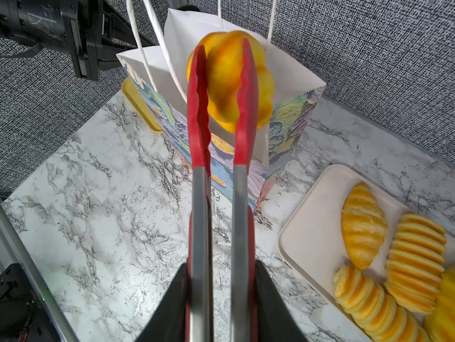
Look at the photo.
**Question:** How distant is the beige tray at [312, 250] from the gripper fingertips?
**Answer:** 33.6 cm in a straight line.

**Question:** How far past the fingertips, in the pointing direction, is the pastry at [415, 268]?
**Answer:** It's 14.3 cm.

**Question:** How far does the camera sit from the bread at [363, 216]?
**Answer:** It's about 33.2 cm away.

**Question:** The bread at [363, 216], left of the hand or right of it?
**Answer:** Right, judging by the image.

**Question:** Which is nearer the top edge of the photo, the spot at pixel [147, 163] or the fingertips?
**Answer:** The spot at pixel [147, 163] is nearer the top of the photo than the fingertips.

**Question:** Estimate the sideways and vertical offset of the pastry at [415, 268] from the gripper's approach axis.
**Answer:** It's 30.8 cm right and 18.2 cm down in the gripper's frame.

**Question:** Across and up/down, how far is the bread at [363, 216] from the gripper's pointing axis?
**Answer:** To line the gripper up with the bread at [363, 216] in its own frame, it should move 24.9 cm right and 13.4 cm down.

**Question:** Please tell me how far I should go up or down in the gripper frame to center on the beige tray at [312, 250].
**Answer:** Move the gripper 20.8 cm down.

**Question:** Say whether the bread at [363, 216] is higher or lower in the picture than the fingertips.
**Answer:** In the picture, the bread at [363, 216] appears higher than the fingertips.

